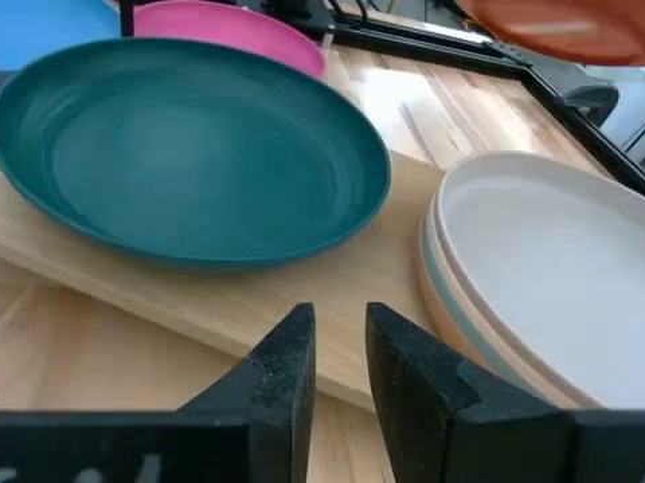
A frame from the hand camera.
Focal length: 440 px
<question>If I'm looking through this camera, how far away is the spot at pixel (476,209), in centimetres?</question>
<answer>24.7</answer>
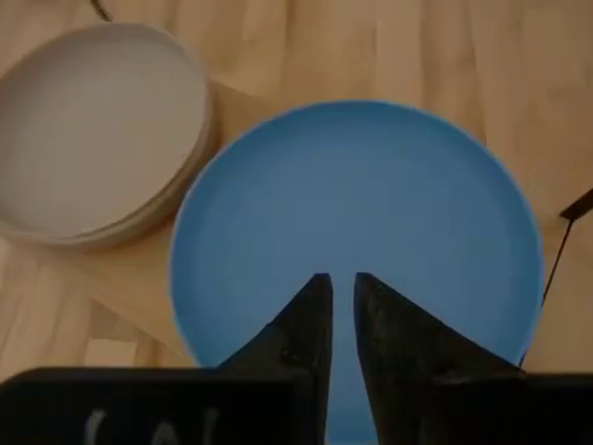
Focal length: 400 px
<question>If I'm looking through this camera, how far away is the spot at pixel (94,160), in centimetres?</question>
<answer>32.2</answer>
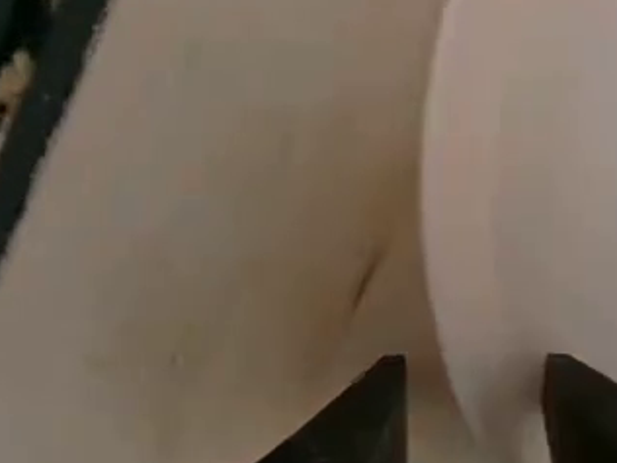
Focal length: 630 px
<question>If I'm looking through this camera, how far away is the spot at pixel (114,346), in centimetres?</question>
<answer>10.5</answer>
